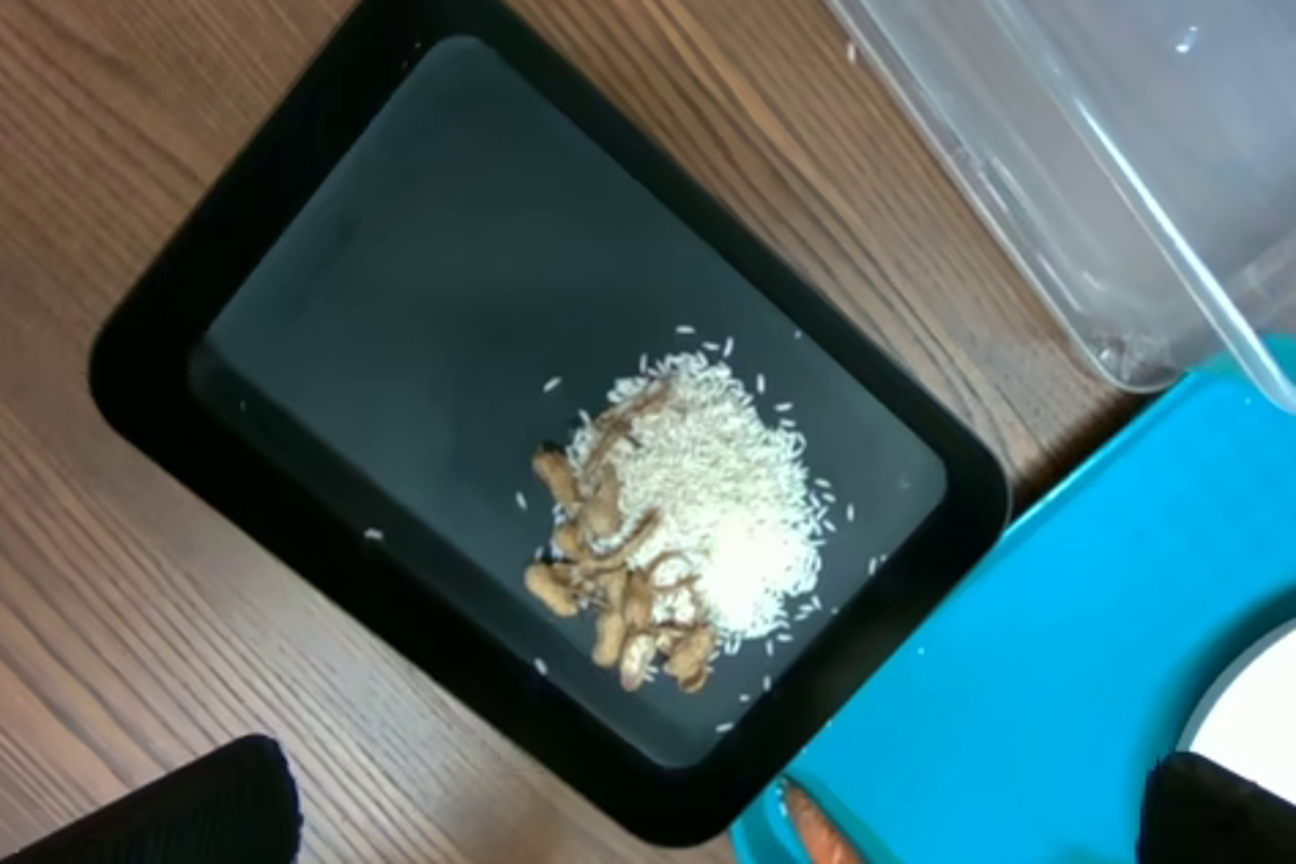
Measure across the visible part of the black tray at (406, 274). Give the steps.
Actual size ≈ 27.1 cm
Edges: (238, 159), (874, 668)
Size in the image = sqrt((874 - 238)^2 + (668 - 159)^2) = 815 px
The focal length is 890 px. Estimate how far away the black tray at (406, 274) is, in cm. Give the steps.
Distance from the camera = focal length * actual size / size in the image = 890 * 27.1 / 815 = 29.6 cm
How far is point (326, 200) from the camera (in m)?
0.314
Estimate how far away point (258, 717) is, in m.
0.348
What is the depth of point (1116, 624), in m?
0.356
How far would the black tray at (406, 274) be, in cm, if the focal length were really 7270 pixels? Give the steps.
Distance from the camera = focal length * actual size / size in the image = 7270 * 27.1 / 815 = 241.7 cm
